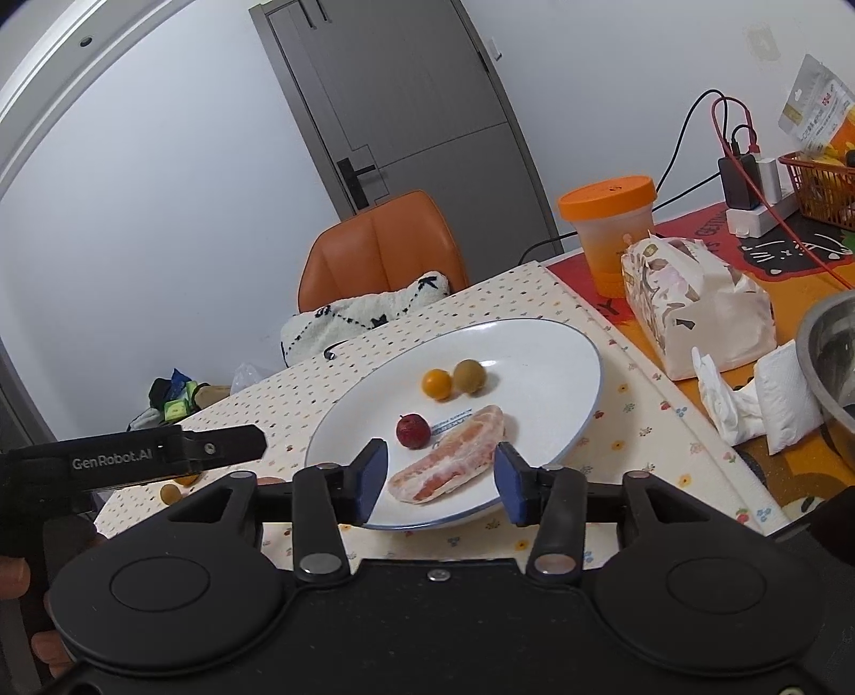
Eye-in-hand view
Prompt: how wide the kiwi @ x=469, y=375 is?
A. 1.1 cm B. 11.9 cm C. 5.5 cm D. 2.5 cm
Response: D

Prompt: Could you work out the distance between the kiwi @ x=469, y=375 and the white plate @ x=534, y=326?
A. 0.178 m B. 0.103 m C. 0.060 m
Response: C

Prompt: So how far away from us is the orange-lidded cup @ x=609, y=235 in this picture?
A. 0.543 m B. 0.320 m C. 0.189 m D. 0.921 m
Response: B

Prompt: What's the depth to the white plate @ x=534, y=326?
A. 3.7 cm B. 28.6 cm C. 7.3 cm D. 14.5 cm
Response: B

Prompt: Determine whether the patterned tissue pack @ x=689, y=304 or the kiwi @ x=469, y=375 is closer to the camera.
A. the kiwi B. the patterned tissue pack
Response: B

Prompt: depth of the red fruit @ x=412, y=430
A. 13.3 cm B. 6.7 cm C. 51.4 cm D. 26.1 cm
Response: D

